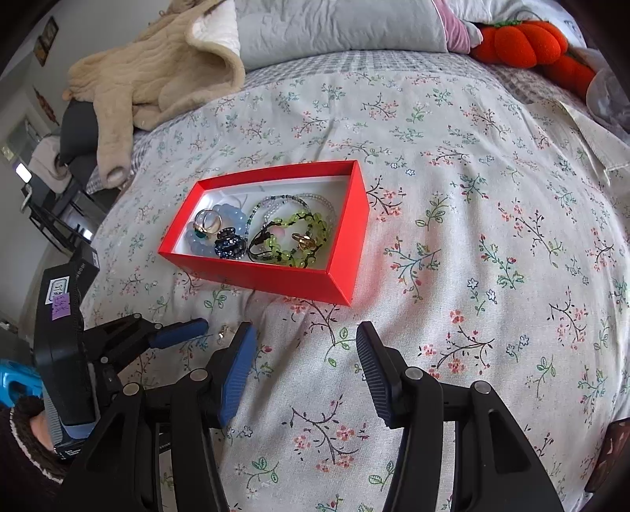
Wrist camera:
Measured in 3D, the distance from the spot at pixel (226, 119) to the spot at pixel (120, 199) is 354 mm.
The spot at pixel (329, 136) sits 293 mm from the camera.
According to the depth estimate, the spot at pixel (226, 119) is 402 mm from the camera.
